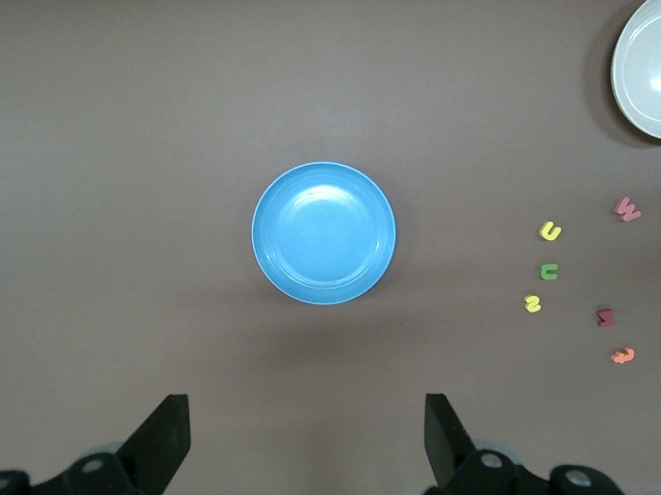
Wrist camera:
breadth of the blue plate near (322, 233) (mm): 199
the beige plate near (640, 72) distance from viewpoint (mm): 532
